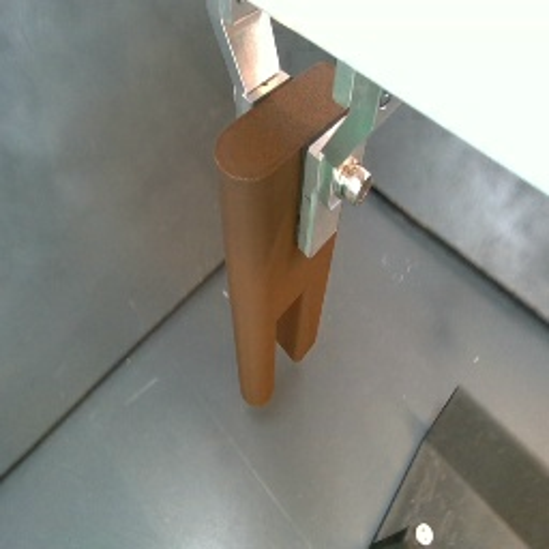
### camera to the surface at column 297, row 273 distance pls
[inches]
roughly 6.8 inches

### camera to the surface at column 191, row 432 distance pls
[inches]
roughly 10.4 inches

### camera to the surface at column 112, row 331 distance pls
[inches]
roughly 10.8 inches

